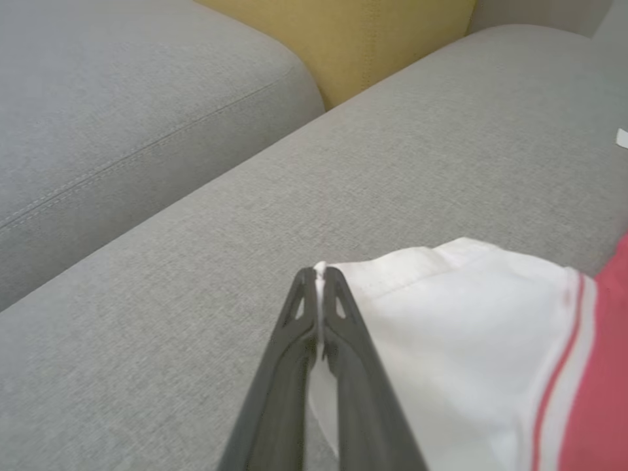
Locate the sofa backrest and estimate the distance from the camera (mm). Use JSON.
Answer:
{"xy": [63, 97], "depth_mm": 334}

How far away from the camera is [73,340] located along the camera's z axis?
168mm

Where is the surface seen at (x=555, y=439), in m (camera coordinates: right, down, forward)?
(0.097, 0.082, 0.119)

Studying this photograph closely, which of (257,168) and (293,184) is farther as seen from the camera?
(257,168)

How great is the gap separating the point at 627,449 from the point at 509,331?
0.060 metres

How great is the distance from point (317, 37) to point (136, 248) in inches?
16.03

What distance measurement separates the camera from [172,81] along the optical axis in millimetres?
366

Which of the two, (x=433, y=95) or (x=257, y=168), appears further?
(x=433, y=95)

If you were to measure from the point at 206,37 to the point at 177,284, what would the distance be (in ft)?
1.267

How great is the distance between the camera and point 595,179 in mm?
220

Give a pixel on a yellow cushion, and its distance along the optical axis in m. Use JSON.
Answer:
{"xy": [357, 38], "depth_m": 0.440}

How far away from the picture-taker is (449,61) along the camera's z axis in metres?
0.371

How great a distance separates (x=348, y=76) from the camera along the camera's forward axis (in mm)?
484

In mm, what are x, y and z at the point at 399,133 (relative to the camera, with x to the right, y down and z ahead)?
(71, -85, 268)

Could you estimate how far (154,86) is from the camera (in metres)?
0.358

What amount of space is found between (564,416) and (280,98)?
0.417 metres

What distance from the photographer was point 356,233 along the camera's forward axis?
0.198 metres

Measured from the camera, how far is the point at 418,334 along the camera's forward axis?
14.1 centimetres

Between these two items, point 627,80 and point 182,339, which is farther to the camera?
point 627,80
